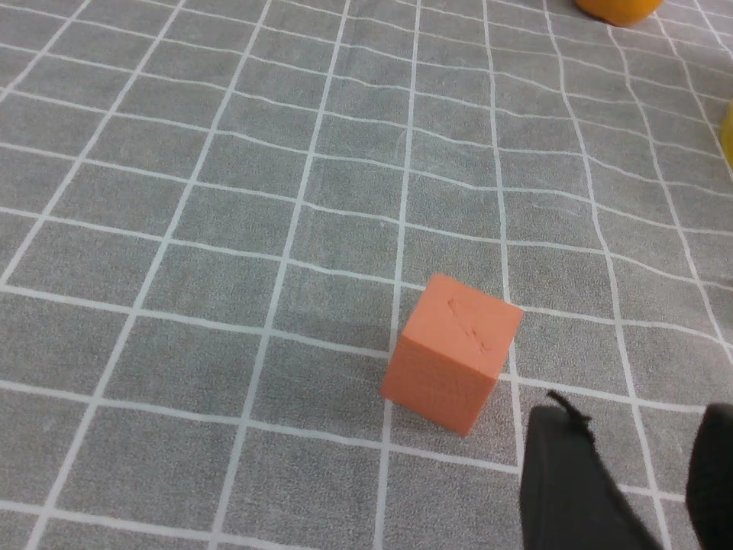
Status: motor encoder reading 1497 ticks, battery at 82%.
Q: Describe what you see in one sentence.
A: An orange block sits on a grey cloth with a white grid pattern, with black gripper fingers at the lower right and parts of yellow-orange objects at the upper right edges.
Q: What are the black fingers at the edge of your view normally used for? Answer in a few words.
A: Gripping and picking up objects
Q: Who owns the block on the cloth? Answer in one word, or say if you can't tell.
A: Unknown
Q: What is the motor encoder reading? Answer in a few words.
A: 1497 ticks
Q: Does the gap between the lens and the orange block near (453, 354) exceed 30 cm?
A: No
